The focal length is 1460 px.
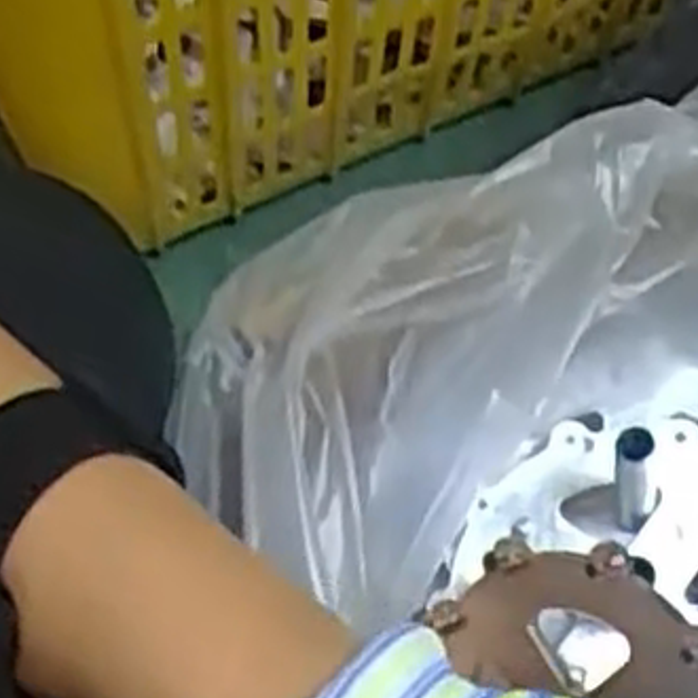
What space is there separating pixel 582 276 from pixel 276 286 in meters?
0.10

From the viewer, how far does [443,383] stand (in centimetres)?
48.1

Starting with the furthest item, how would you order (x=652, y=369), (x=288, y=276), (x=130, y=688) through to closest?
(x=652, y=369) > (x=288, y=276) > (x=130, y=688)

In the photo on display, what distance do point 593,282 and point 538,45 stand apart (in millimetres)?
535

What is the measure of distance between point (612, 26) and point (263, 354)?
593 millimetres

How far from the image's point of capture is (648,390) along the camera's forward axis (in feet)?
1.81

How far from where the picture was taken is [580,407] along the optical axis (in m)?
0.55

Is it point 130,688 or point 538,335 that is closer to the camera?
point 130,688

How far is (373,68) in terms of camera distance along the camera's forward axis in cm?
84.1

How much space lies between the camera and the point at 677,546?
0.51 m

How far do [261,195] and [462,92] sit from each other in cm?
15.9

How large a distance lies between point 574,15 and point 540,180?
52.4 cm

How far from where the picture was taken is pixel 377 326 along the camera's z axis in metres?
0.44

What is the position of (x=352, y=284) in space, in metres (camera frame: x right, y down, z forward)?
(0.001, -0.019, 0.443)

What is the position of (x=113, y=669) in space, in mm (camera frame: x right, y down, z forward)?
(-40, 54, 247)

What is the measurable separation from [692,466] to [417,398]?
111mm

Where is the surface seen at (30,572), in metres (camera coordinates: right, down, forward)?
(-0.056, 0.039, 0.260)

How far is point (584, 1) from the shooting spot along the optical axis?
3.059 feet

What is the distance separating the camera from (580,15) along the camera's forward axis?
949mm

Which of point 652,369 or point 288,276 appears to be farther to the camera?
point 652,369

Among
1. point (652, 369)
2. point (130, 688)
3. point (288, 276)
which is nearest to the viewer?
point (130, 688)

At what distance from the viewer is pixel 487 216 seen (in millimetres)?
454
